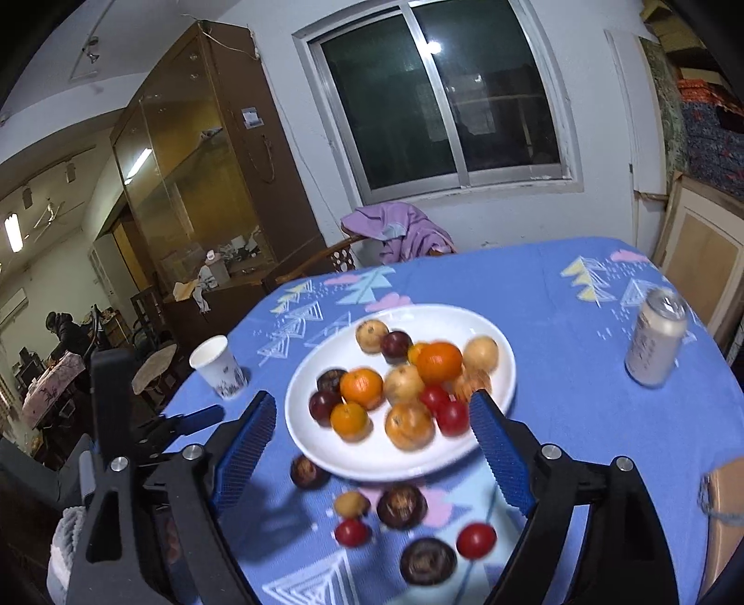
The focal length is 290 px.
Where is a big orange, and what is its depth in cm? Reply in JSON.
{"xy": [439, 360], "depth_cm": 26.5}
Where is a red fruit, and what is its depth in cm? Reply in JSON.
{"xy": [474, 540], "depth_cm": 14.4}
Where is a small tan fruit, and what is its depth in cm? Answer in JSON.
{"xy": [352, 503], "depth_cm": 20.0}
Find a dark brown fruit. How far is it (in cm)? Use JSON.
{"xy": [309, 471], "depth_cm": 23.9}
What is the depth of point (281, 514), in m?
0.22
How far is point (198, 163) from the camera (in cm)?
111.4
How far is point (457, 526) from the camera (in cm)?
17.7
